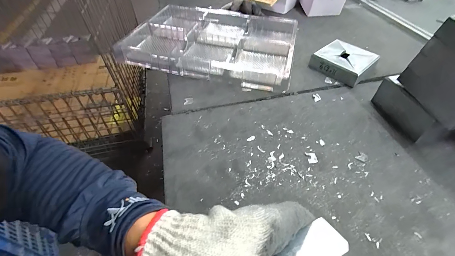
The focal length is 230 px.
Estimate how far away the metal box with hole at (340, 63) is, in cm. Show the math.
Edges: (317, 51), (369, 74)
Real size ≈ 15.3 cm
Size in the image = sqrt((369 - 317)^2 + (74 - 51)^2) = 57 px
Depth = focal length * real size / size in the image = 230 * 15.3 / 57 = 61.7 cm
